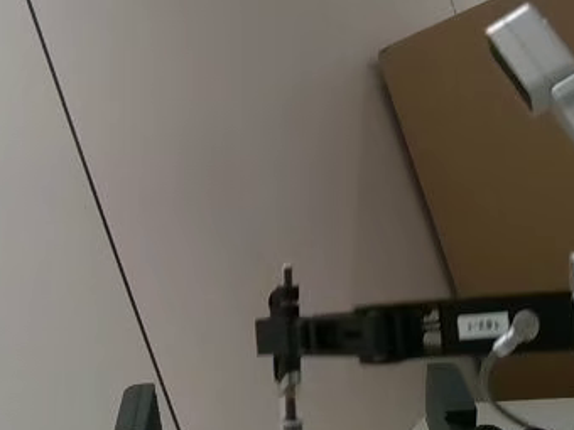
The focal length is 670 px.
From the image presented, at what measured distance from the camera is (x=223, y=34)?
2.670ft

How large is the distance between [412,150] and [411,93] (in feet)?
0.304

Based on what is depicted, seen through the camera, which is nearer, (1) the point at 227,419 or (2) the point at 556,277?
(1) the point at 227,419

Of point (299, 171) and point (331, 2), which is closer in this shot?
point (299, 171)

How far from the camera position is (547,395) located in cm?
104.7

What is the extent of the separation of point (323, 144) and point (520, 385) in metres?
0.503

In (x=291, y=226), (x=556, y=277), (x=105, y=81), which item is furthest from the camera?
(x=556, y=277)

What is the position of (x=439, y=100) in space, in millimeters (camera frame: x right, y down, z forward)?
(236, -179, 1033)

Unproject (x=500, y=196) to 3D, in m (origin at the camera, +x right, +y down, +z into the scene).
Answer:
(0.320, -0.029, 1.012)

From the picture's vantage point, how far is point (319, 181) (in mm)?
909

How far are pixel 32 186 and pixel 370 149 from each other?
57.4 centimetres

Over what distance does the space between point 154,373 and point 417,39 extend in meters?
0.665

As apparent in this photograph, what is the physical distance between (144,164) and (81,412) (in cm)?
24.8

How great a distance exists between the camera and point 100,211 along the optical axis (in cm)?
63.2

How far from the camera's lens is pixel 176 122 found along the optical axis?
0.727 meters

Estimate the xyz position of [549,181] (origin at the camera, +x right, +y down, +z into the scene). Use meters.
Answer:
(0.375, -0.049, 0.964)

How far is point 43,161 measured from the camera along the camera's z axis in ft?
1.948

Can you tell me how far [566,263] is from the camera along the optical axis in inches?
38.58

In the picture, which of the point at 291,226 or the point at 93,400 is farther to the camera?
the point at 291,226

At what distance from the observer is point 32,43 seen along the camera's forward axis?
1.990 ft

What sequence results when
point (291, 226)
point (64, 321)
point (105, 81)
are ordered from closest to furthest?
1. point (64, 321)
2. point (105, 81)
3. point (291, 226)

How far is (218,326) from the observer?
71.8 cm

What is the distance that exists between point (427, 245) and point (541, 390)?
27.7 centimetres
